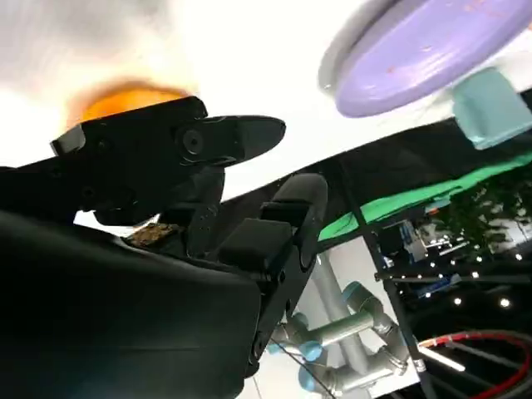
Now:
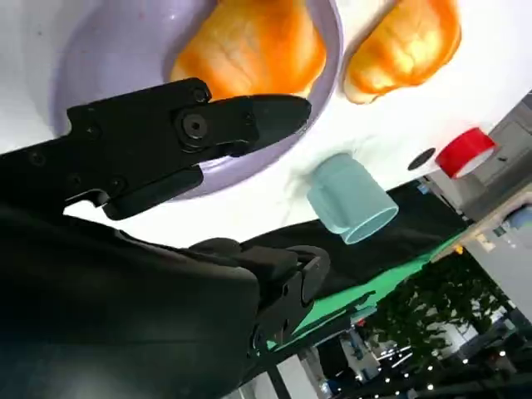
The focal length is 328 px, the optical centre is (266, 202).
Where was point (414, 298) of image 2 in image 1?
[481, 194]
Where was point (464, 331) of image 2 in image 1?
[527, 229]
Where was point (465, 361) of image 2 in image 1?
[519, 257]
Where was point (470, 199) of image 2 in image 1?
out of view
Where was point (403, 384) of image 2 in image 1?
[448, 269]
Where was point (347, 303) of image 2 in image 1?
[432, 194]
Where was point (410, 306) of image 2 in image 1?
[476, 201]
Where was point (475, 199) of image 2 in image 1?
out of view
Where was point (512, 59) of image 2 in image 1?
out of view
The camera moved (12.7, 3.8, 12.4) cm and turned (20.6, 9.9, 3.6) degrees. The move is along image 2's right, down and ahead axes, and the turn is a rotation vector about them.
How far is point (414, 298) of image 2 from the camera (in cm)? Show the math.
Match in image 1: (481, 194)
Lens distortion: small
Without the rotation = (481, 194) rotated by (-20.6, -9.9, -3.6) degrees = (418, 300)
Shift in x = 418 − 414 = 4 px, too small to triangulate
Depth ≈ 410.4 cm
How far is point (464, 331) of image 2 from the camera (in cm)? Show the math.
Match in image 1: (527, 229)
Lens distortion: small
Without the rotation = (527, 229) rotated by (-20.6, -9.9, -3.6) degrees = (466, 331)
Shift in x = 466 − 464 = 2 px, too small to triangulate
Depth ≈ 401.3 cm
